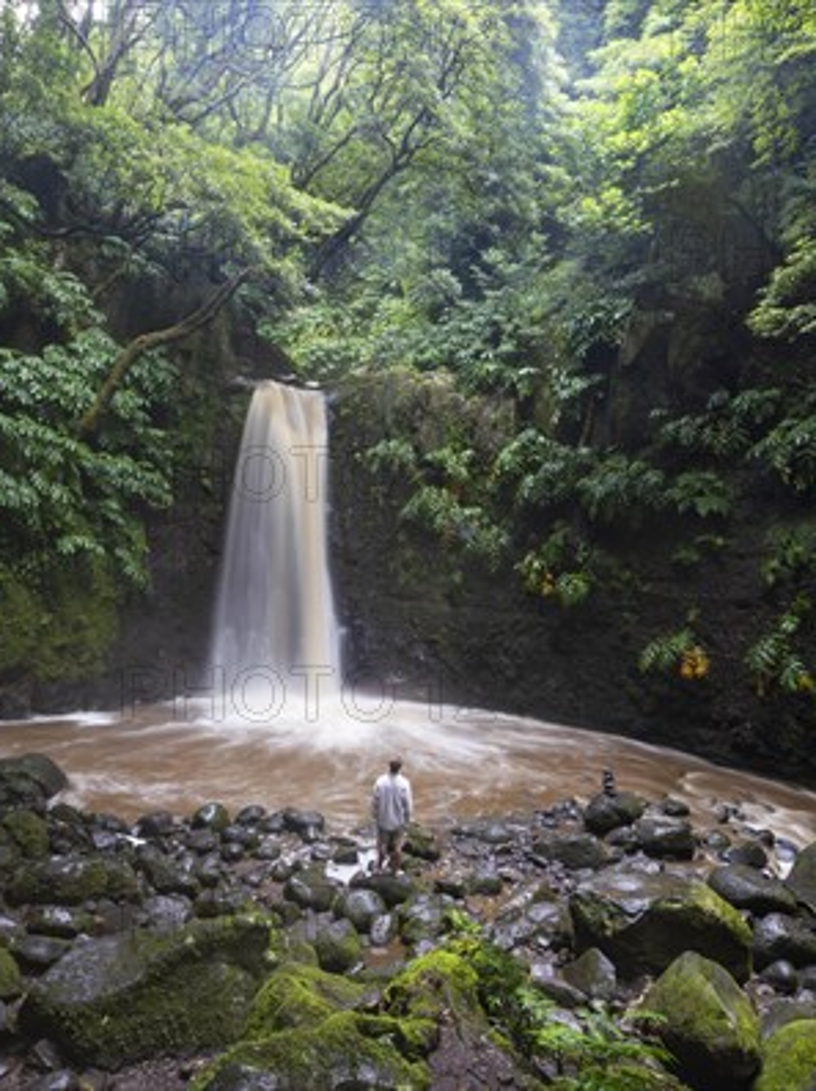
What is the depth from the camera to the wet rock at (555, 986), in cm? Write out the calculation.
Edge pixels: (531, 965), (581, 1007)
Physical size across the view ~ 41.1 cm
Apparent size = sqrt((581 - 531)**2 + (1007 - 965)**2) = 65 px
Focal length ~ 740 px
Distance from the camera = focal length * physical size / apparent size = 740 * 41.1 / 65 = 467.9 cm
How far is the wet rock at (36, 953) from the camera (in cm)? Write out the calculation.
Edge pixels: (10, 940), (70, 948)
Physical size across the view ~ 37.2 cm
Apparent size = sqrt((70 - 10)**2 + (948 - 940)**2) = 61 px
Distance from the camera = focal length * physical size / apparent size = 740 * 37.2 / 61 = 451.3 cm
